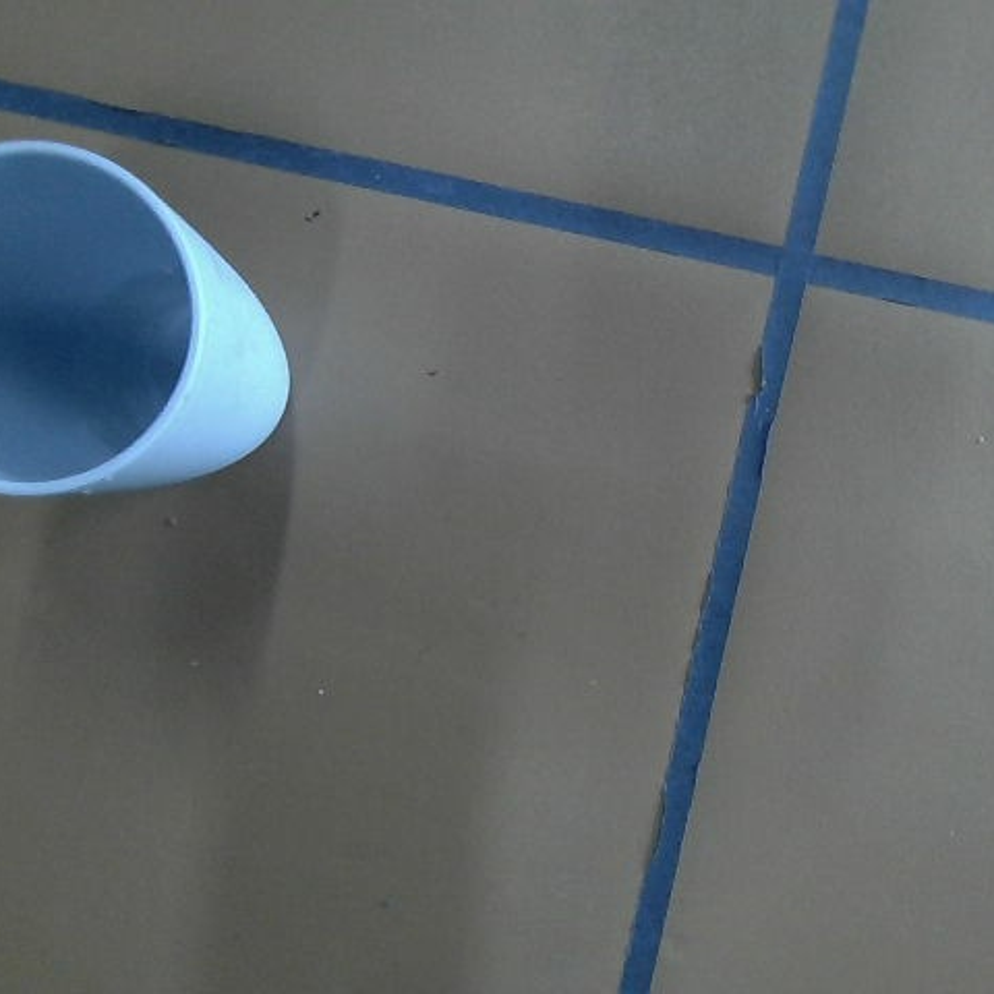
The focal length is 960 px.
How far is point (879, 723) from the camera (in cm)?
31.8
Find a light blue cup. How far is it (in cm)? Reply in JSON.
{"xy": [77, 319], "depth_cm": 28.5}
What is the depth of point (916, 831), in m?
0.32
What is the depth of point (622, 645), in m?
0.32
